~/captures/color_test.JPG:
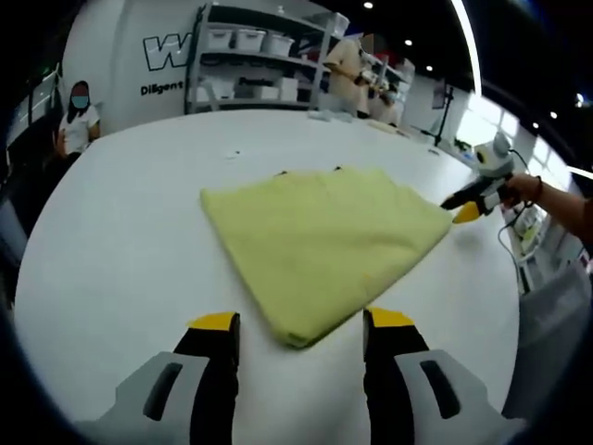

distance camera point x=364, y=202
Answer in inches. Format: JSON {"result_in": 10.7}
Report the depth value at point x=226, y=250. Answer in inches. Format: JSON {"result_in": 6.7}
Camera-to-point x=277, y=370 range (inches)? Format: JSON {"result_in": 3.9}
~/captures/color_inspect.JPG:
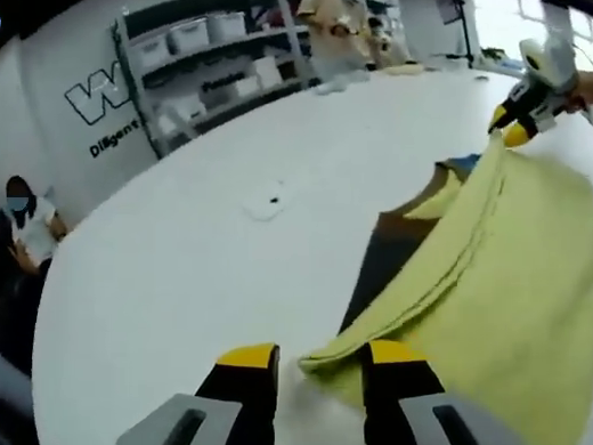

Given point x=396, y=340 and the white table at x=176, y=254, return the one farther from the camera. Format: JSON {"result": "white table at x=176, y=254"}
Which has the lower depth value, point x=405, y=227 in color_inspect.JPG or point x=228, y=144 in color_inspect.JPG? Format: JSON {"result": "point x=405, y=227 in color_inspect.JPG"}
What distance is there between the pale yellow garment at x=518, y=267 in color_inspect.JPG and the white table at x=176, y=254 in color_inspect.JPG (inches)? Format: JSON {"result_in": 12.4}
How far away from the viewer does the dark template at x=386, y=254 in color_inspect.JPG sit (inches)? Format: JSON {"result_in": 6.6}
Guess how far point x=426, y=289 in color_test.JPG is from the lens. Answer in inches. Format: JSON {"result_in": 6.6}
